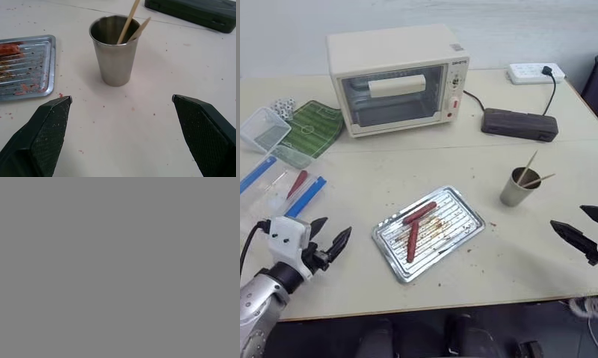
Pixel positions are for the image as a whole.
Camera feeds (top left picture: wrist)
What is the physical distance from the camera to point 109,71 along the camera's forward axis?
0.711ft

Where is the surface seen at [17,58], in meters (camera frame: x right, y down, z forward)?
(-0.187, -0.055, 0.267)

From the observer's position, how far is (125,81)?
235mm

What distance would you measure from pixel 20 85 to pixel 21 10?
0.908ft

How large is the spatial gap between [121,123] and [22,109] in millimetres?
144

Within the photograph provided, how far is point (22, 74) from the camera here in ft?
0.801

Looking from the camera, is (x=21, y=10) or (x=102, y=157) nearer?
(x=102, y=157)

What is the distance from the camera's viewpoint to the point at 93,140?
0.184m

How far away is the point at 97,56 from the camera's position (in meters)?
0.208

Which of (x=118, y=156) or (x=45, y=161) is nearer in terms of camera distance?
(x=45, y=161)

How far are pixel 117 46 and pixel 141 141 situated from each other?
12.0 centimetres

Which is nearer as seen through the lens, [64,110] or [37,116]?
[37,116]

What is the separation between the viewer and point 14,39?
29.4 centimetres

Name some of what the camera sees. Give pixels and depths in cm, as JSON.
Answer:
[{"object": "cup", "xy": [114, 54], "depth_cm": 18.8}]

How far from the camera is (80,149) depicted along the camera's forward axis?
17.8 centimetres

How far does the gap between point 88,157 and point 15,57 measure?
0.228 metres

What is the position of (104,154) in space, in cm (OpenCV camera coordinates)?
(-1.6, 7.9, 17.4)

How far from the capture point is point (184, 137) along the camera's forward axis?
0.085 metres
